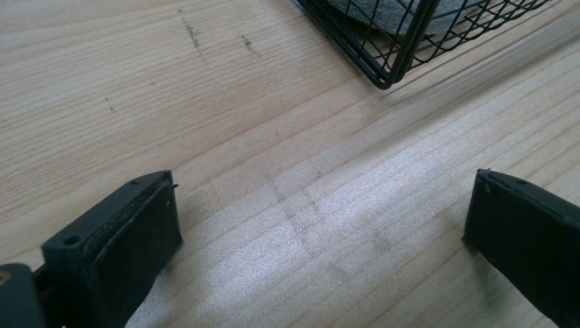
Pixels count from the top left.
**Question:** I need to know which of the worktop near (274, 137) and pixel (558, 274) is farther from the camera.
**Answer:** worktop near (274, 137)

